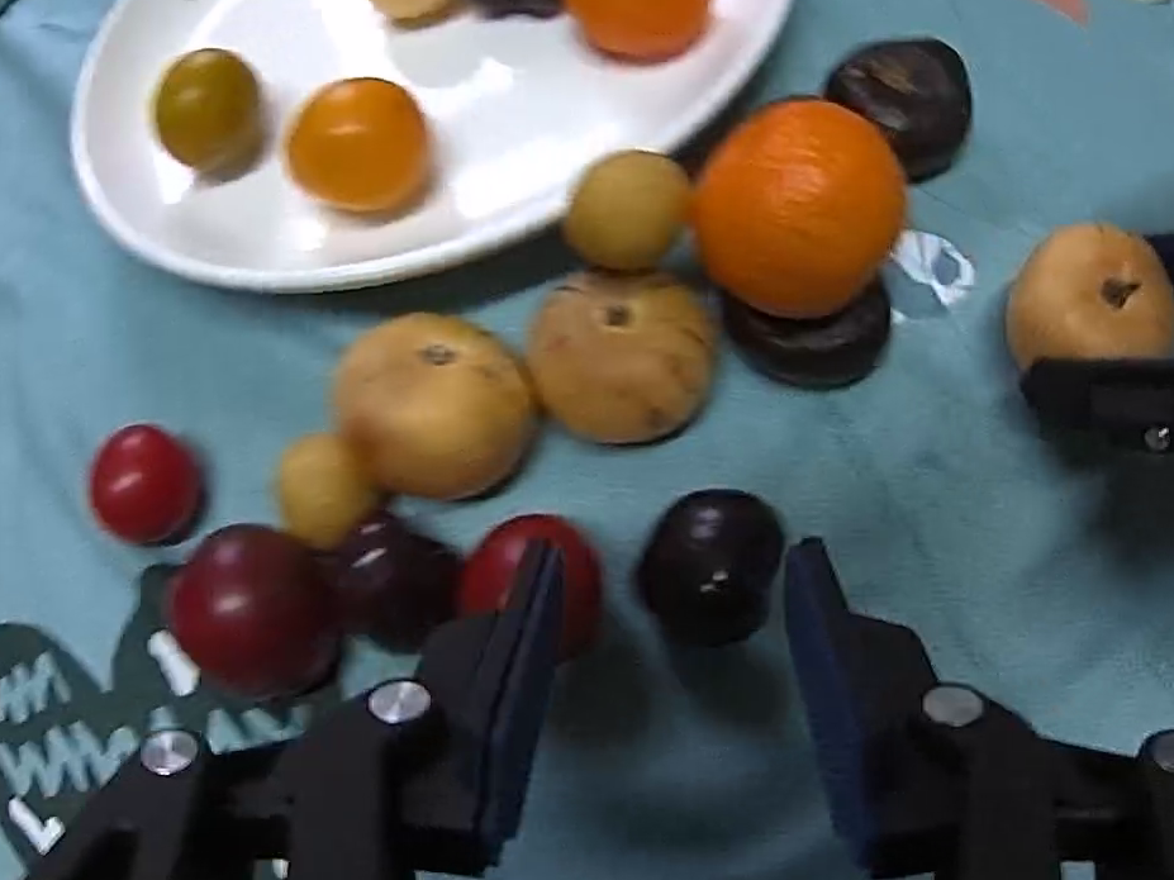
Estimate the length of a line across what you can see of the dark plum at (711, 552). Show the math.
Physical span ≈ 3.3 cm
Opposite edges: (690, 646), (726, 489)
Apparent span = sqrt((726 - 690)^2 + (646 - 489)^2) = 161 px
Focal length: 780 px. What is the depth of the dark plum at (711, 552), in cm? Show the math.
Depth = focal length * physical span / apparent span = 780 * 3.3 / 161 = 16.0 cm
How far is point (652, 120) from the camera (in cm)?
21.3
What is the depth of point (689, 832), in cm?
14.4
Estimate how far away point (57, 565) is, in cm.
16.8
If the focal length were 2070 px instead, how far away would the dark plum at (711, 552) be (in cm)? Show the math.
Depth = focal length * physical span / apparent span = 2070 * 3.3 / 161 = 42.4 cm
